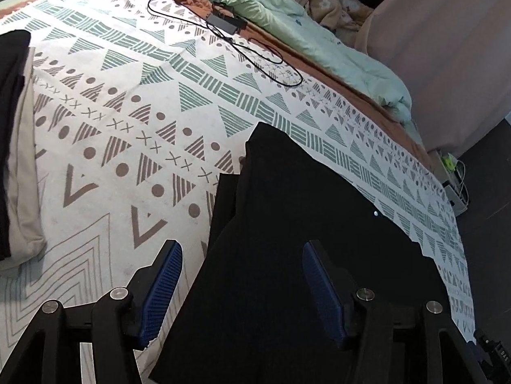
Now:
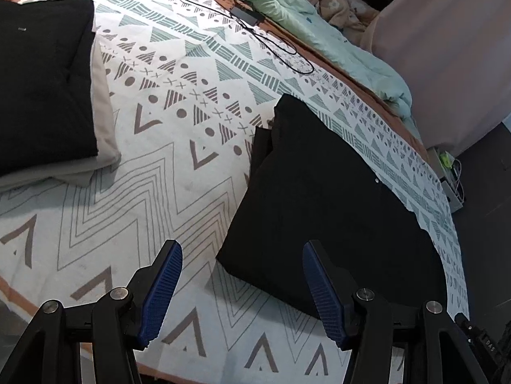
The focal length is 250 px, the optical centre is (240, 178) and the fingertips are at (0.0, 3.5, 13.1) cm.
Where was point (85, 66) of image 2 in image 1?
[0, 132]
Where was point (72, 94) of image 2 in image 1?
out of view
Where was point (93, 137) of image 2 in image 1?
[3, 234]
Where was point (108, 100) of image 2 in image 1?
[32, 167]
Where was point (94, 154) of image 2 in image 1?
[7, 255]
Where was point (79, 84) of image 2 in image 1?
out of view
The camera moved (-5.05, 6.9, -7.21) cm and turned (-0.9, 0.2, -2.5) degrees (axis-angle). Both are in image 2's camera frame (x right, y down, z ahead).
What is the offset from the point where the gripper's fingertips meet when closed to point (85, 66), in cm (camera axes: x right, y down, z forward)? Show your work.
In image 1: (0, 132)
Lens distortion: too large to triangulate
Depth ≈ 21.5 cm
Right of the camera ≈ -17.0 cm
Down from the camera ≈ -12.3 cm
From the fingertips = (right, down, depth) - fingertips = (-17.0, -12.3, 21.5) - (0.0, 3.5, 13.1) = (-17.0, -15.8, 8.4) cm
If I closed now, would that point be between the fingertips? no
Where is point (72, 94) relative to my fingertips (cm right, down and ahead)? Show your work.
In image 1: out of view, so can't triangulate
Depth ≈ 18.3 cm
Right of the camera ≈ -15.6 cm
Down from the camera ≈ -7.8 cm
From the fingertips = (right, down, depth) - fingertips = (-15.6, -7.8, 18.3) - (0.0, 3.5, 13.1) = (-15.6, -11.3, 5.2) cm
If I closed now, would that point be between the fingertips? no
